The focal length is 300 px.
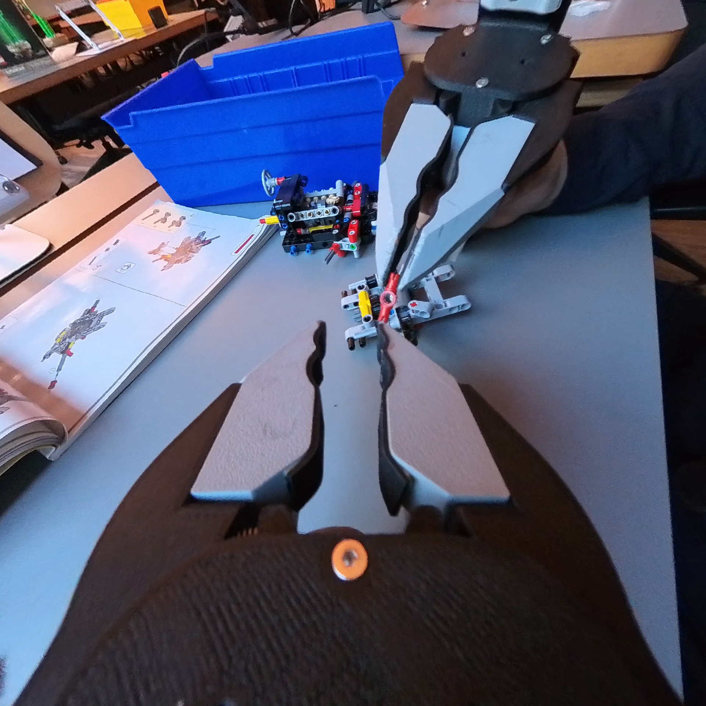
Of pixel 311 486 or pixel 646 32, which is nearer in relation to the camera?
pixel 311 486

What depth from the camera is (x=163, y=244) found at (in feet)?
1.09

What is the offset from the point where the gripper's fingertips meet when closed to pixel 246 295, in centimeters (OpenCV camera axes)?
(-9.6, -3.7, 11.6)

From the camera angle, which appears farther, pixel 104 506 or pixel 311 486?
pixel 104 506

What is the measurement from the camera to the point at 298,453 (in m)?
0.07

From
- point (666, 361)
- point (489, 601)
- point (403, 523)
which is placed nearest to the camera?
point (489, 601)

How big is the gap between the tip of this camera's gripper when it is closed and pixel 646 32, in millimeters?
456

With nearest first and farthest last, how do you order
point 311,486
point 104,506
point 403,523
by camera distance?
point 311,486
point 403,523
point 104,506

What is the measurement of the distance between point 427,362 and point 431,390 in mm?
15

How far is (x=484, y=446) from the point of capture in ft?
0.24

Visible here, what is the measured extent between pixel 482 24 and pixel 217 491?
252mm

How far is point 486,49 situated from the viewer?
0.510 feet

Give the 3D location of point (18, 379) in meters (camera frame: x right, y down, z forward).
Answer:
(-0.271, 0.022, 0.240)

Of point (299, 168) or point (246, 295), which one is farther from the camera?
point (299, 168)

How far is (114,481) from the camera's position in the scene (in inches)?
7.29

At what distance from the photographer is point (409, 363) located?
4.07 inches

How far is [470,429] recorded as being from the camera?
0.08m

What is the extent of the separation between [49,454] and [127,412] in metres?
0.05

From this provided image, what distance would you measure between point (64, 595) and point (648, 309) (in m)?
0.38

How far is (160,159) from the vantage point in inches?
12.95

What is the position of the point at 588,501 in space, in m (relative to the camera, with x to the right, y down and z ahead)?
(0.114, 0.072, 0.144)

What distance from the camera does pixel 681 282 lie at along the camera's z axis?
3.235ft

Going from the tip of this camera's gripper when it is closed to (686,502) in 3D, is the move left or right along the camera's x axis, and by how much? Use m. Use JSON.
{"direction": "right", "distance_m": 0.207}

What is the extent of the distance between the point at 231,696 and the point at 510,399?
0.590ft

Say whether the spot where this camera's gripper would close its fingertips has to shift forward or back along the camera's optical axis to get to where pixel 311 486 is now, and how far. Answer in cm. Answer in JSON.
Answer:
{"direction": "back", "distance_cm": 7.7}

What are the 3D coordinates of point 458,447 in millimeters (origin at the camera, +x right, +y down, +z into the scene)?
(26, 24, 74)

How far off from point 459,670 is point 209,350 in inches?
9.42
